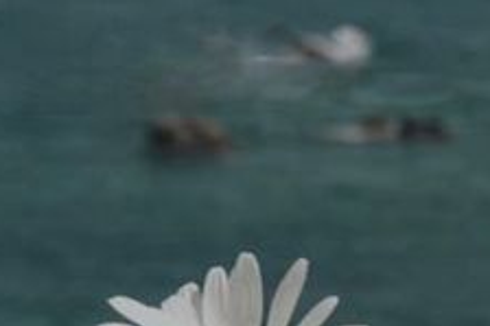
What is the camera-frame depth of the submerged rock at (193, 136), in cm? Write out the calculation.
Edge pixels: (144, 138), (229, 136)
True size across the view ≈ 30.6 cm
Apparent size = √((229 − 144)² + (138 − 136)²) = 85 px
Focal length ≈ 6390 px
Depth = focal length × true size / apparent size = 6390 × 30.6 / 85 = 2300.4 cm
